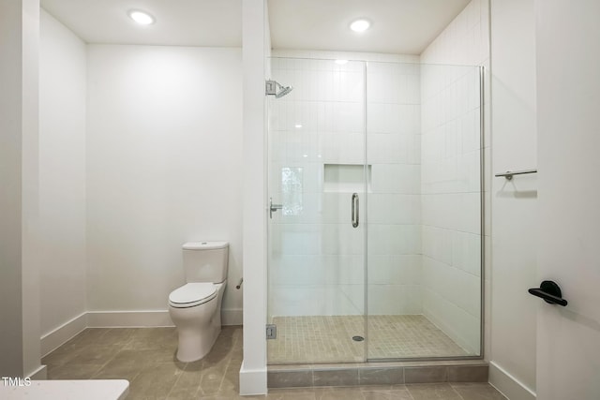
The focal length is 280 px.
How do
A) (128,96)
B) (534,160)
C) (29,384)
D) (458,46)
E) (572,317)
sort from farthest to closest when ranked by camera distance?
1. (128,96)
2. (458,46)
3. (534,160)
4. (572,317)
5. (29,384)

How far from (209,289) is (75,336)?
1.32 meters

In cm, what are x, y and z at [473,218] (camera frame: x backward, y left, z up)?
(-193, -122, -13)

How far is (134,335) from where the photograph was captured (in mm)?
2383

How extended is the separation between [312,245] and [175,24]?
215 centimetres

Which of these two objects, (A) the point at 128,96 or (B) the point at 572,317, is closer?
(B) the point at 572,317

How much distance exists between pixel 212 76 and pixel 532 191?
2598 mm

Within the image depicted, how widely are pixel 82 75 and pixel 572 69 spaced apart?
10.9 feet

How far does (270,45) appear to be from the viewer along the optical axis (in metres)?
2.44

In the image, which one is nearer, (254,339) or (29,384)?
(29,384)

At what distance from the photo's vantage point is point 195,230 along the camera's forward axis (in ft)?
8.53

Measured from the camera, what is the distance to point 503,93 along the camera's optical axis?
5.53ft

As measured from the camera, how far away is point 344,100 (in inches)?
91.8

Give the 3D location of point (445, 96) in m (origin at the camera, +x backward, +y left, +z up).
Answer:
(-2.16, -1.14, 0.81)

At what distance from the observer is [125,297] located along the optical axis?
2.56 m

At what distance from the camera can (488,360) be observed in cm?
179

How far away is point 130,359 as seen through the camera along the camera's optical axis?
2.02 meters

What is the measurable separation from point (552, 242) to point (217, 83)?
2.63 m

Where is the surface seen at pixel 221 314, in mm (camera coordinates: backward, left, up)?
(-2582, 733, -1072)

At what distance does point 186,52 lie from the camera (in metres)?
2.58

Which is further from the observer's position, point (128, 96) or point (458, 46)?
point (128, 96)

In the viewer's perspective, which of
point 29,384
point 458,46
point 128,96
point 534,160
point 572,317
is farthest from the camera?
point 128,96

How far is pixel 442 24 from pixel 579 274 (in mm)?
2249
